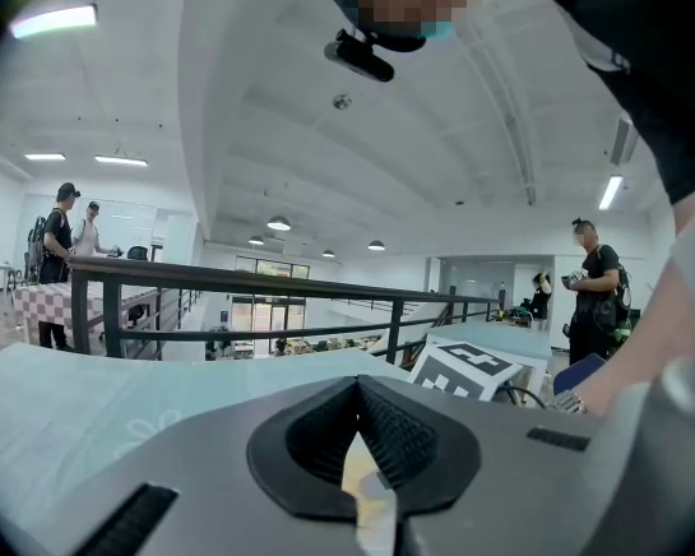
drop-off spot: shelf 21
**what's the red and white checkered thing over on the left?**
a checkered tablecloth

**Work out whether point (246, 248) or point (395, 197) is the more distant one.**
point (246, 248)

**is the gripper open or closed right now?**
it looks closed, with the fingertips meeting.

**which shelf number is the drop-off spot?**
shelf 21

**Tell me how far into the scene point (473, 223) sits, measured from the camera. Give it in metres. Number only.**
4.46

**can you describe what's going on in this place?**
it's a bright indoor space with white walls and ceiling, seen from an upper level that looks over a lower floor. a few people in dark or light clothes are standing around near tables, some wearing caps and backpacks. there are hanging lamps overhead and big windows in the back.

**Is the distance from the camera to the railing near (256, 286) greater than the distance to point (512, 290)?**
no

